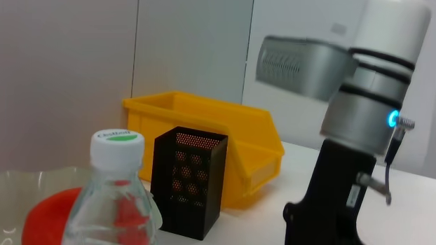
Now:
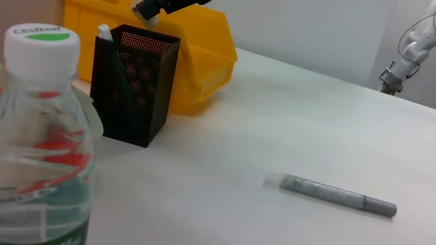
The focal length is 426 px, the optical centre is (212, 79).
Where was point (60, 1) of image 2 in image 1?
[125, 110]
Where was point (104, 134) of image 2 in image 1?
[163, 228]
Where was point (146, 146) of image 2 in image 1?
[201, 239]
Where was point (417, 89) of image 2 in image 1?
out of view
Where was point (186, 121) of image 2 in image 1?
[238, 214]
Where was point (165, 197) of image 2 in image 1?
out of view
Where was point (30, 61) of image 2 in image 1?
[109, 157]
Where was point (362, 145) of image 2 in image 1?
[418, 234]
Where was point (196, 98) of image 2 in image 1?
[246, 191]
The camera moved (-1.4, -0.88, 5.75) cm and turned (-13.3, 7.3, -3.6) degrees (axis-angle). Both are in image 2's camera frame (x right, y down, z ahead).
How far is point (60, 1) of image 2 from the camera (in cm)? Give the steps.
Same point in image 1: (125, 110)
Lens distortion: small
Corrected for the turn = (125, 110) rotated by (13.3, -7.3, 3.6) degrees = (66, 2)
Disparity in x = 66 - 60 = 6 px, too small to triangulate
Depth ≈ 56.2 cm
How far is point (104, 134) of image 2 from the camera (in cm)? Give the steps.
Same point in image 1: (163, 228)
Lens distortion: small
Corrected for the turn = (163, 228) rotated by (13.3, -7.3, 3.6) degrees = (105, 121)
Disparity in y = 121 - 134 = -13 px
Pixels from centre = 121 - 79 = 42 px
Depth = (focal length × move down - pixels from centre × move ahead) / disparity = (426 × (-0.88) - 42 × 5.75) / (-13) = (-374.88 - 241.5) / (-13) = -616.38 / (-13) = 47.4 cm
